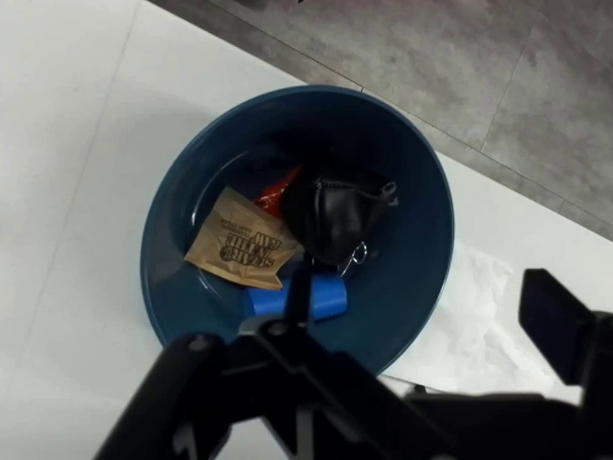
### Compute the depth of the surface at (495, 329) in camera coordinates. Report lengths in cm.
Roughly 39.3 cm.

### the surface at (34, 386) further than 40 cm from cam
no

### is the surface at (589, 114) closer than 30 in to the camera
no

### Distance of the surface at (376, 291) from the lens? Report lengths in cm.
It's 31.3 cm away.

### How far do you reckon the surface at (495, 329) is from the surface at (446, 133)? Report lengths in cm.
111.7 cm or so.

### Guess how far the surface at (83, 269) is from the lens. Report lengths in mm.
The surface at (83, 269) sits about 265 mm away.

